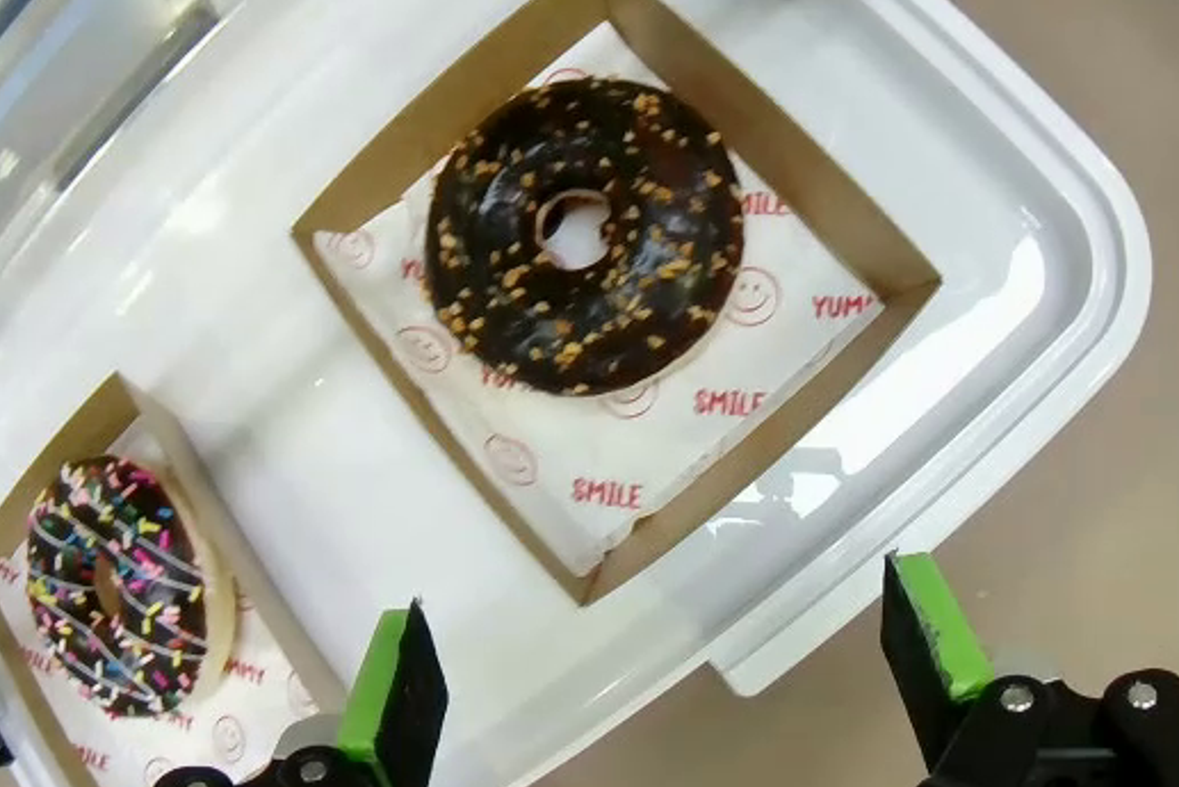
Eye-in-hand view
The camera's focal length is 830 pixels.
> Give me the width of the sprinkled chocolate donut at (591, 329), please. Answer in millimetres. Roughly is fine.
About 88 millimetres.
